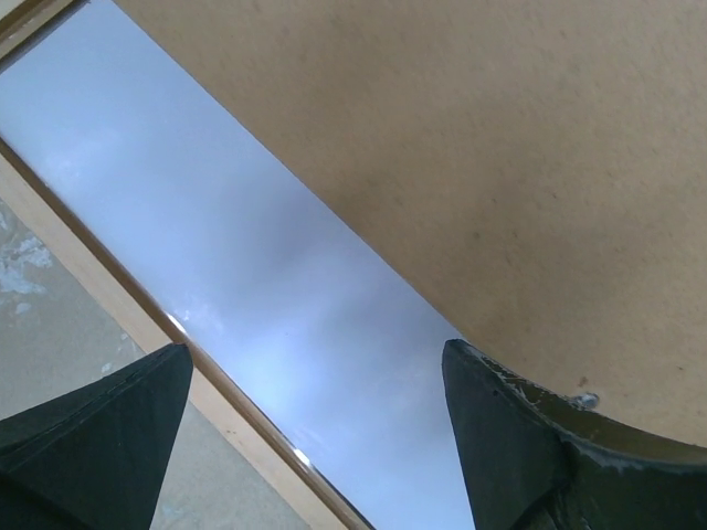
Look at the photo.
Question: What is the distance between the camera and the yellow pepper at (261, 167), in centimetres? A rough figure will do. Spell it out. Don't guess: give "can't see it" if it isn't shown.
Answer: can't see it

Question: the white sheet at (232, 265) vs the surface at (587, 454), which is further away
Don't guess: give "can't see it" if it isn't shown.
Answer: the white sheet at (232, 265)

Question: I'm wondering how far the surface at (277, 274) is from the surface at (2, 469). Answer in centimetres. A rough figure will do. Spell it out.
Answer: twenty centimetres

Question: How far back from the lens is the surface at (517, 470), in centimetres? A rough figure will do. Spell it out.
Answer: nine centimetres

